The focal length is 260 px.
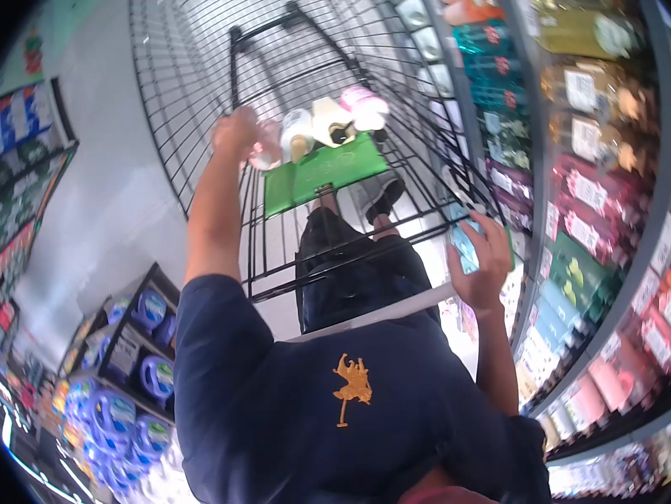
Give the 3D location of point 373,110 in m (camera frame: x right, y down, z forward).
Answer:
(0.079, -0.310, 0.500)

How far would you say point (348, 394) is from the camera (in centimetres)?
19.8

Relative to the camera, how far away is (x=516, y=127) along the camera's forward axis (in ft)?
1.637

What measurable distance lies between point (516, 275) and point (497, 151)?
1.637 ft

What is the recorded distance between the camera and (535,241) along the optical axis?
1.833 ft

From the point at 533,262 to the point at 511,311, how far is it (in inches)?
18.82

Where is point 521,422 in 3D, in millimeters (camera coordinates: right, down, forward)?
(263, 249, 237)

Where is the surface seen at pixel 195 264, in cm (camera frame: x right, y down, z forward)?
(-15.2, 1.3, 24.9)

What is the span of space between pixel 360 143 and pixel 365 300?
33.8 centimetres

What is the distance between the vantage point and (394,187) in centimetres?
125.0

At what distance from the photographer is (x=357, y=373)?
22.6 centimetres

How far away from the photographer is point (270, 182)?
0.562 meters

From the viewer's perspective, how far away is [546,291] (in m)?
0.604

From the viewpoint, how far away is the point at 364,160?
1.629 feet

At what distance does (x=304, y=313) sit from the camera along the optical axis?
0.547 meters

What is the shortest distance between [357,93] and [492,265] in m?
0.514

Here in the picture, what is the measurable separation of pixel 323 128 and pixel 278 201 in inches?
7.33
